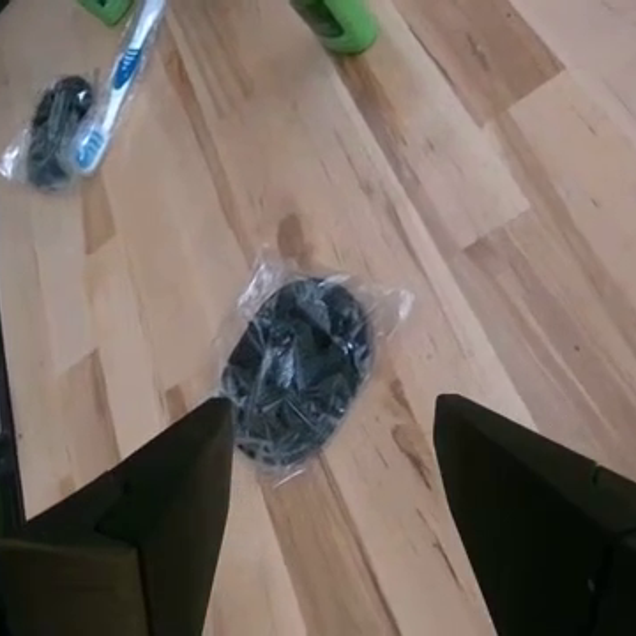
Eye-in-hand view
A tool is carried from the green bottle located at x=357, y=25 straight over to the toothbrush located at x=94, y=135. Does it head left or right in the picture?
Left
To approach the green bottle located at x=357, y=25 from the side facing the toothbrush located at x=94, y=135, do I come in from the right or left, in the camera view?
Left
